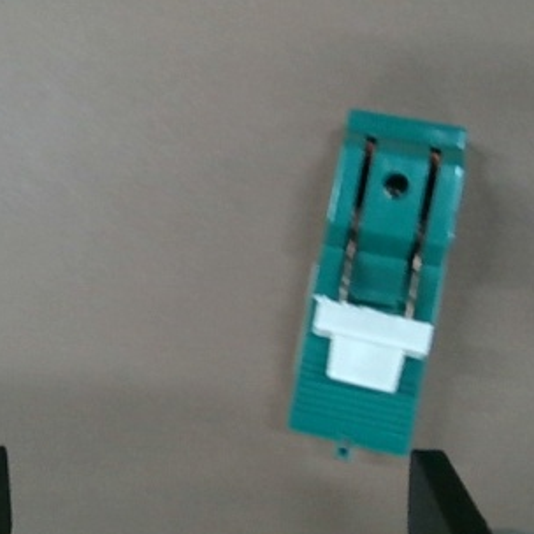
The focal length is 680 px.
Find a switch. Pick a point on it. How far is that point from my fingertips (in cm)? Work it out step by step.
Where the fingertips would meet: pixel (208, 488), depth ≈ 16.4 cm
Switch: pixel (385, 285), depth ≈ 22.9 cm
Forward = object depth - fingertip depth = 22.9 - 16.4 = 6.5 cm
Right of the fingertips ≈ 5.5 cm
Down from the fingertips ≈ -4.4 cm
Distance = sqrt(forward^2 + right^2 + down^2) = sqrt(6.5^2 + 5.5^2 + (-4.4)^2) = 9.6 cm
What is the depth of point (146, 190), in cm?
28.4
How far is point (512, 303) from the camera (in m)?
0.259
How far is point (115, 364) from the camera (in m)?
0.280
